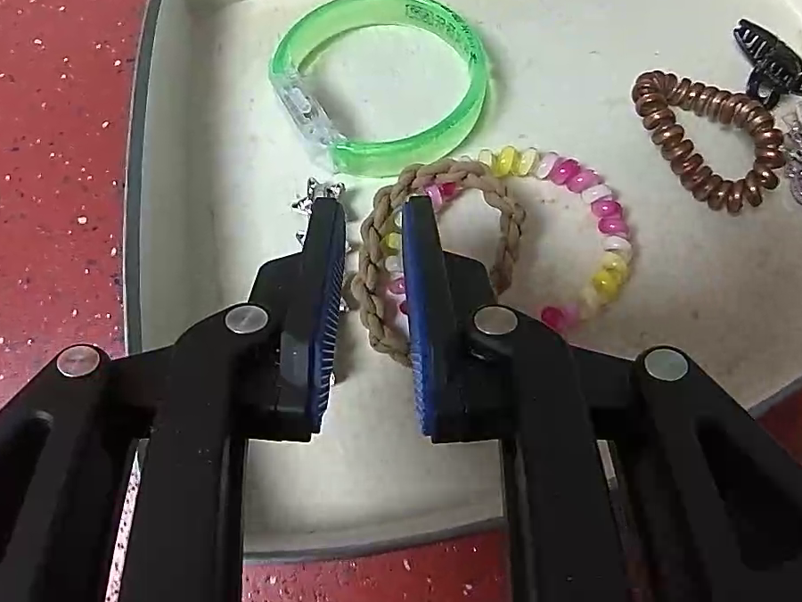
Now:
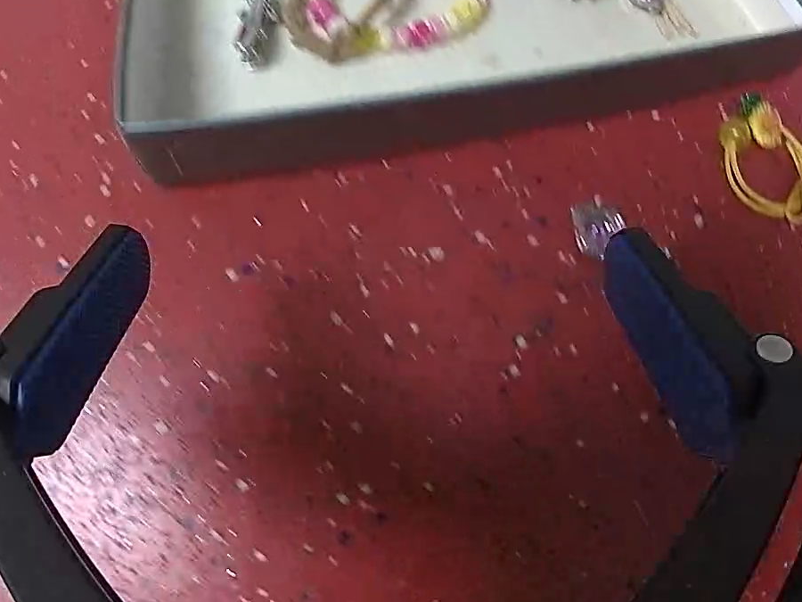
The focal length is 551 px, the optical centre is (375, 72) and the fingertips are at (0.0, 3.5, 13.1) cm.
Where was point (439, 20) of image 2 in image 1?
[576, 300]
